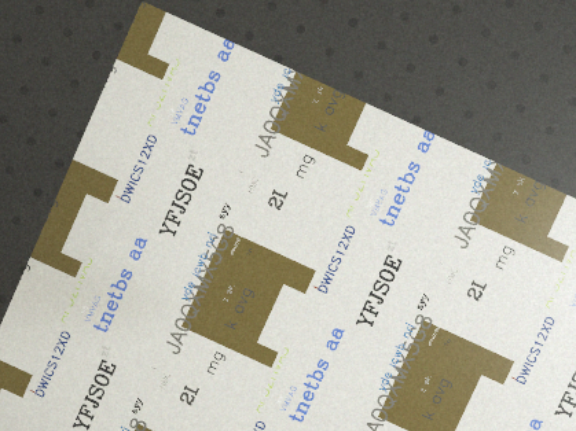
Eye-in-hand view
Q: I want to know how far the surface at (x=285, y=415) is from the camera. Give it in millimeters.
A: It's about 240 mm away.
Q: Let me know the depth of the surface at (x=480, y=349). Give it in millimeters.
A: The surface at (x=480, y=349) sits about 228 mm away.
Q: Can you tell how far the surface at (x=264, y=143) is from the camera? Give it in millimeters.
A: 239 mm.
Q: The surface at (x=565, y=395) — depth? Give it in millimeters.
A: Its depth is about 224 mm.
Q: How far is the surface at (x=153, y=59) to the surface at (x=285, y=415)? Give it in millimeters.
A: Best guess: 168 mm.
Q: From where this photo was taken, how far away is the surface at (x=450, y=253)? Give it in millimeters.
A: 229 mm from the camera.
Q: Check whether the distance from the camera to the surface at (x=153, y=59) exceeds 500 mm.
A: no
Q: What is the true 3D distance from the surface at (x=125, y=61) to the surface at (x=264, y=143)? Give it in millimeters.
A: That's roughly 71 mm.
